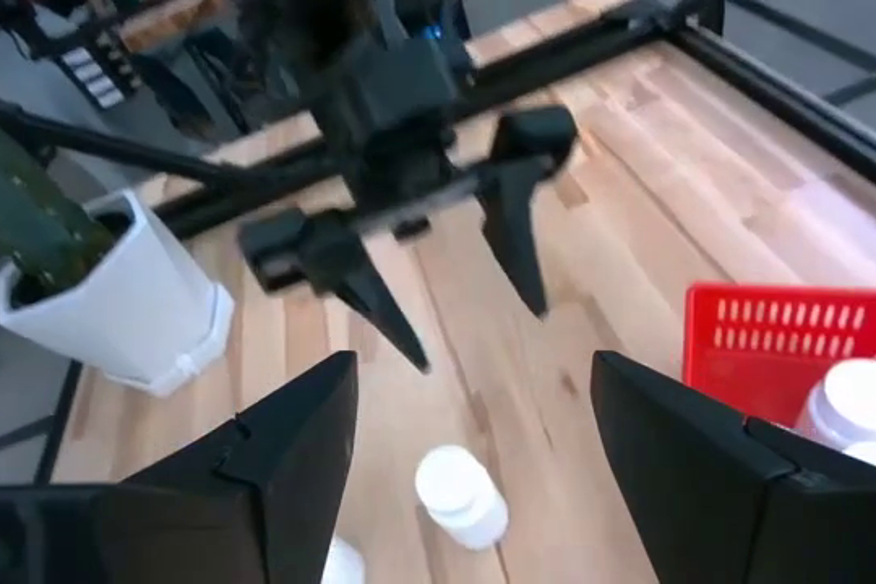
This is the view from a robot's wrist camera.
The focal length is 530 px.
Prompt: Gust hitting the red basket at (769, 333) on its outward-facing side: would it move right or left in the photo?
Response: left

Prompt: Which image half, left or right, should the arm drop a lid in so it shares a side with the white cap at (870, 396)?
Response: right

